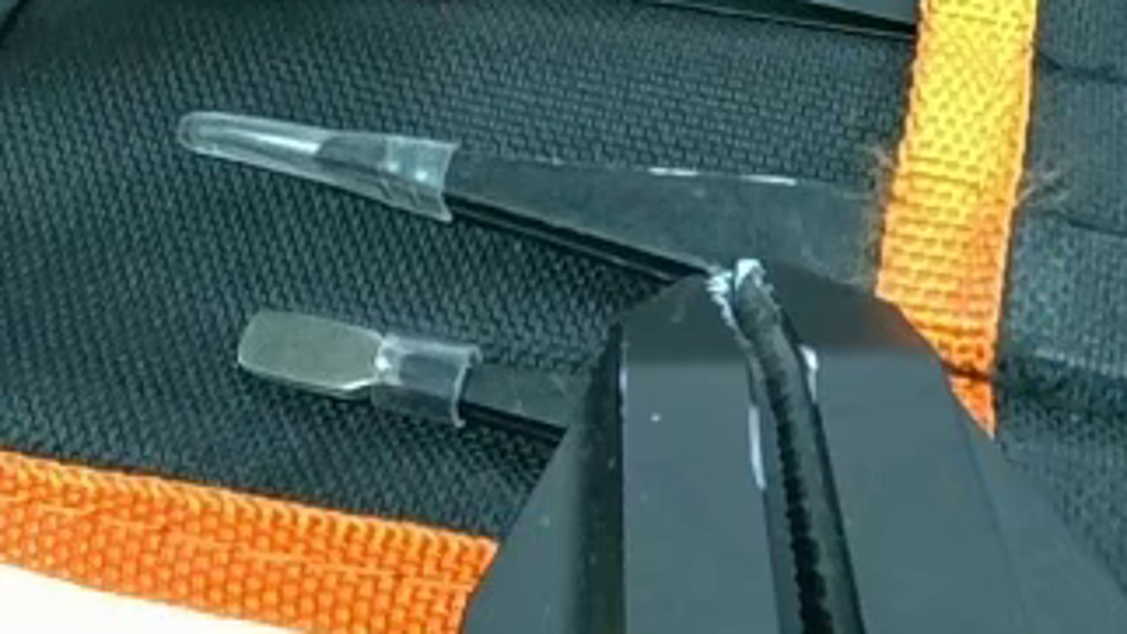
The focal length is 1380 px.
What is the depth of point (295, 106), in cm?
12.3
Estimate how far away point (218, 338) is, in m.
0.11
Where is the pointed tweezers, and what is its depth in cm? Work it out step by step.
Location: (428, 180)
Endpoints: (286, 177), (867, 245)
Apparent span = sqrt((867 - 286)^2 + (245 - 177)^2) = 585 px
Actual span ≈ 5.0 cm
Depth = focal length * actual span / apparent span = 1380 * 5.0 / 585 = 11.8 cm
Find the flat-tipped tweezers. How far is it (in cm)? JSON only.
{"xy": [365, 359], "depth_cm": 11.0}
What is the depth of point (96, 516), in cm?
10.5
